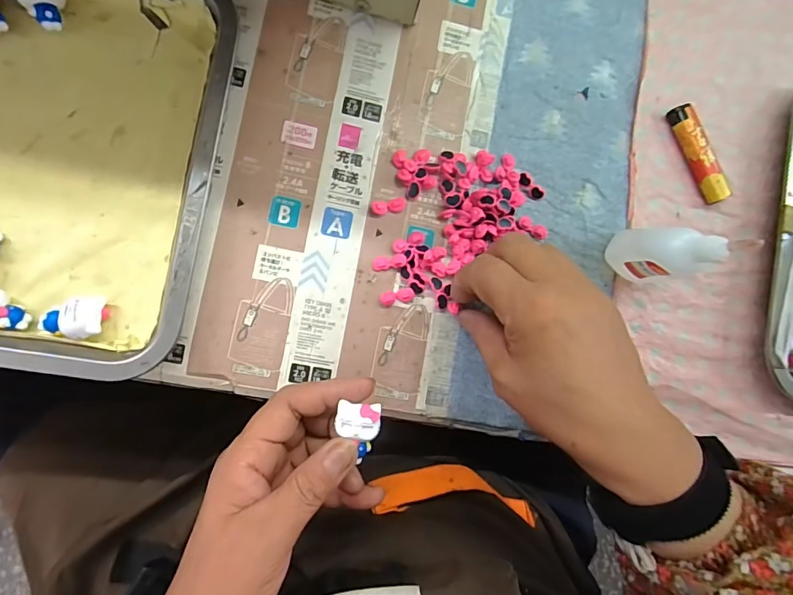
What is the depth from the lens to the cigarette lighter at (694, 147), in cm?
34.3
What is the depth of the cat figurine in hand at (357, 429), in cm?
25.1
